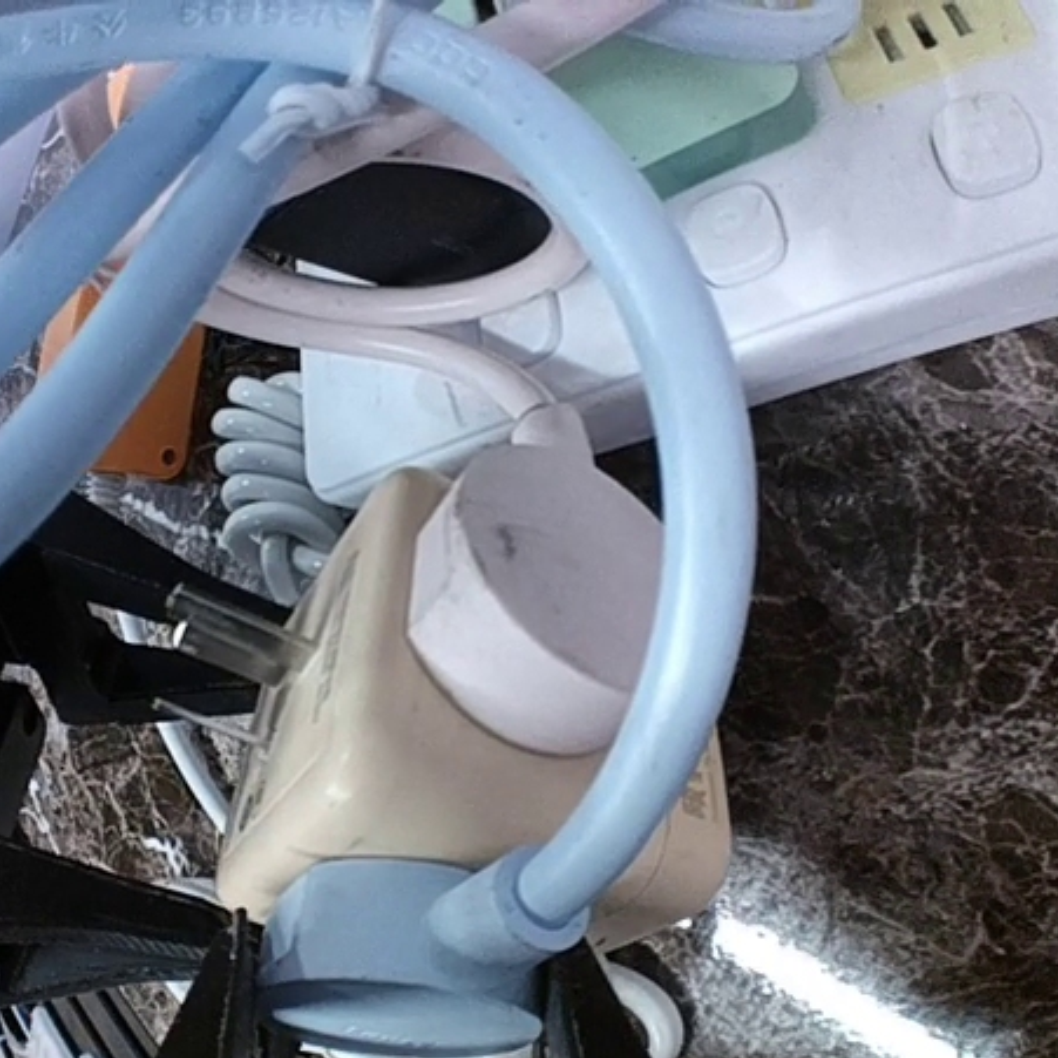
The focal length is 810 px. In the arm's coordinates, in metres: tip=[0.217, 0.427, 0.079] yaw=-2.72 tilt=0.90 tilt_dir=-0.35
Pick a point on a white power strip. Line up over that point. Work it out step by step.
White power strip: pixel (1016, 188)
Where the gripper would land: (426, 972)
Gap right in the picture ≈ 0.077 m
Gap up in the picture ≈ 0.100 m
Picture right, in the arm's axes = (cos(yaw), sin(yaw)) = (cos(-2.72), sin(-2.72)) = (-0.912, -0.409)
Picture up, in the arm's axes = (-sin(yaw), cos(yaw)) = (0.409, -0.912)
Move = gap right · picture right + gap up · picture up = 0.077 · (-0.912, -0.409) + 0.100 · (0.409, -0.912) = (-0.029, -0.123) m
Target = tip + move = (0.217, 0.427) + (-0.029, -0.123) = (0.188, 0.304) m
Length of the move = √((-0.029)² + (-0.123)²) = 0.126 m
Lined up to begin with (within 0.02 m)? 0.126 ≥ 0.02, so no
